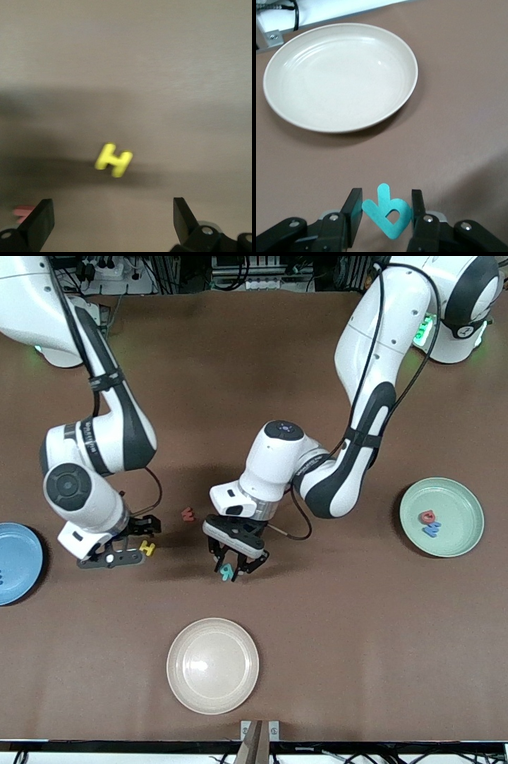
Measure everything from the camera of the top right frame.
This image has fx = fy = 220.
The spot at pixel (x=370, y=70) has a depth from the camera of 0.317 m.
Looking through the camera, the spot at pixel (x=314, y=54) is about 0.336 m away.
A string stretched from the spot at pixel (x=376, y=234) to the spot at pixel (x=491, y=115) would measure 0.201 m.
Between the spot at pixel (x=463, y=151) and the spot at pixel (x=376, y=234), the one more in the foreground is the spot at pixel (x=376, y=234).
